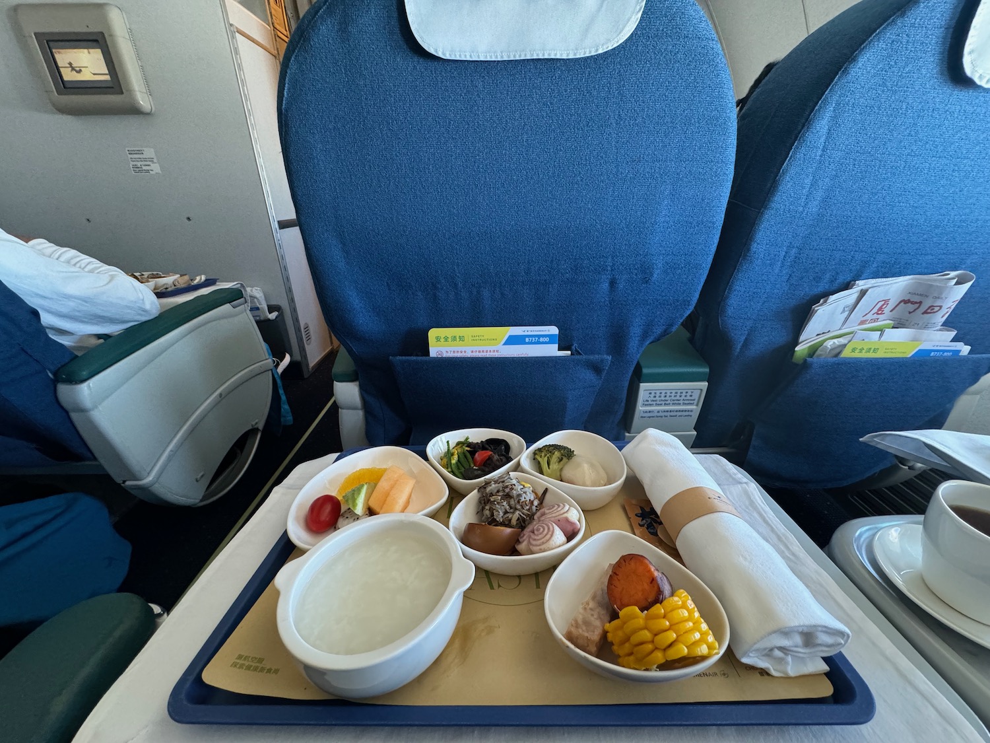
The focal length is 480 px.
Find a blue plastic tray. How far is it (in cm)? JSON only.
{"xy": [540, 714], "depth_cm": 25.8}
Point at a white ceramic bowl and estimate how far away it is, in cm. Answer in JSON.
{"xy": [392, 654], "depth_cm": 23.7}
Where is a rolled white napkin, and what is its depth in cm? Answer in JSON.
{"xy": [740, 570], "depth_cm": 29.2}
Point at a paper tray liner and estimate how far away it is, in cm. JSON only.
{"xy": [500, 653], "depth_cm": 28.6}
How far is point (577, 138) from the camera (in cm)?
37.1
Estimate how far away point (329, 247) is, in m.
0.407
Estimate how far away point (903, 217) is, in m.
0.415
